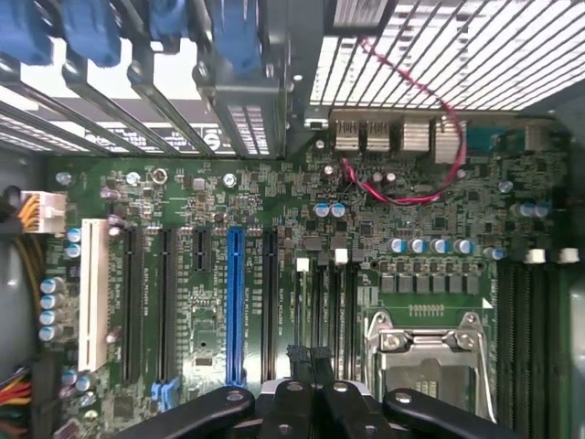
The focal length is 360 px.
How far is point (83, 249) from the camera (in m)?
0.202
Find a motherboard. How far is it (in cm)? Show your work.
Pixel: (230, 262)
Opposite edges: (52, 295), (498, 273)
Apparent size = sqrt((498 - 52)**2 + (295 - 273)**2) = 447 px
Real size ~ 27.2 cm
Depth = focal length * real size / apparent size = 360 * 27.2 / 447 = 21.9 cm
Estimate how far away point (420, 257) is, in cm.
22.2
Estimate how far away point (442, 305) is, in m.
0.221
